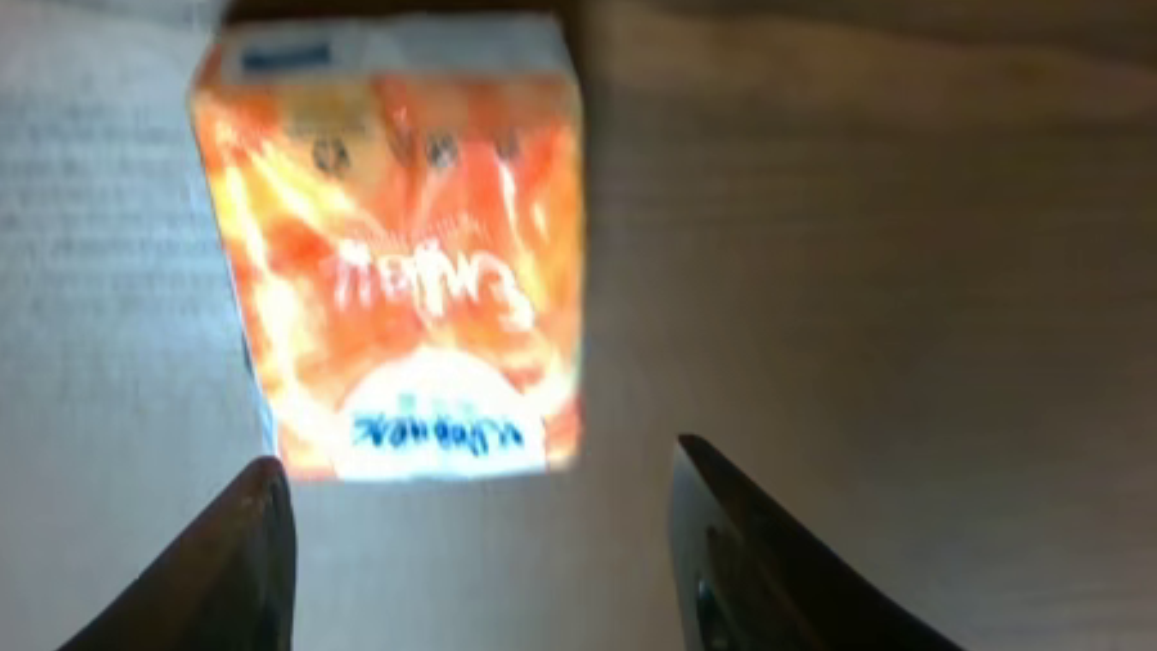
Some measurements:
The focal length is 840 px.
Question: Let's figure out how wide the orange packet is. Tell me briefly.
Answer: Looks like 5.0 centimeters.

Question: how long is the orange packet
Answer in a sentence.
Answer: It's 7.1 centimeters long.

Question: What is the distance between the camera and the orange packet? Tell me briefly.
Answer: Somewhere near 10.7 centimeters.

